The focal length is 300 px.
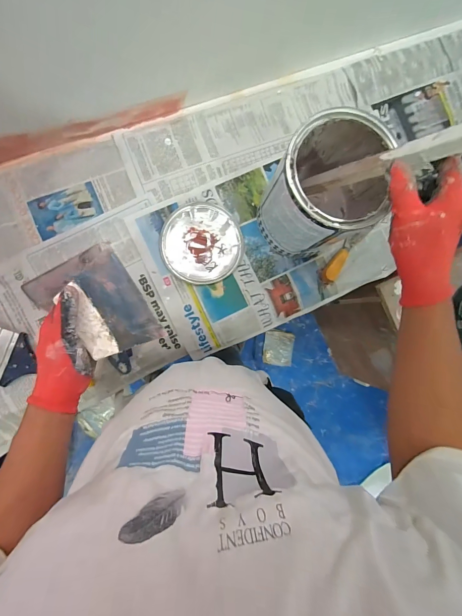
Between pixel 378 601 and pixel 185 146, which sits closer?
pixel 378 601

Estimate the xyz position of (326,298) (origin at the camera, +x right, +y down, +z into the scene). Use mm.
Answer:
(196, -19, 613)

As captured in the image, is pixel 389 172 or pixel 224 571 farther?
pixel 389 172

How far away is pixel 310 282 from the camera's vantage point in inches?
23.44

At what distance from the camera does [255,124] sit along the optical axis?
0.596m

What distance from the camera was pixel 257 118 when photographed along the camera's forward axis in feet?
1.954

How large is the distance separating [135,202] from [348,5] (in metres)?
0.831

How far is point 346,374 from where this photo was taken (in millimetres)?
1431

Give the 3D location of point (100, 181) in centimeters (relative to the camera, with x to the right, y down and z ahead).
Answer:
(-24.5, -23.8, 56.0)

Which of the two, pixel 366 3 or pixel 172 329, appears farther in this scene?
pixel 366 3

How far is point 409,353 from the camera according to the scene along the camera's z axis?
36.5 centimetres

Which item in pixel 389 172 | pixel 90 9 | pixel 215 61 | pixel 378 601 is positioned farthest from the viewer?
pixel 215 61

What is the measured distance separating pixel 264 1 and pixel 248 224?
1.424ft

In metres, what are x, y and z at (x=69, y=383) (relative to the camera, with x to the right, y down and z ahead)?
(-0.207, 0.098, 0.384)

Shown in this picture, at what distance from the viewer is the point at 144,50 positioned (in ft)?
1.883

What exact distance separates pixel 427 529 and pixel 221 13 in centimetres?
84.3

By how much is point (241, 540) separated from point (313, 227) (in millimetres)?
367

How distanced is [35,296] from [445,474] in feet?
2.096

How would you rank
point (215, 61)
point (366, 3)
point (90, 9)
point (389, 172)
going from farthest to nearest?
point (366, 3) > point (215, 61) > point (90, 9) > point (389, 172)

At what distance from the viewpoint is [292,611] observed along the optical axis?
0.536 feet

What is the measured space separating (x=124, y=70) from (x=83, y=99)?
0.098m

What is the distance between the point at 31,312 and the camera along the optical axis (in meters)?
0.540

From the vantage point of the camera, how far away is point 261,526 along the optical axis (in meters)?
0.209
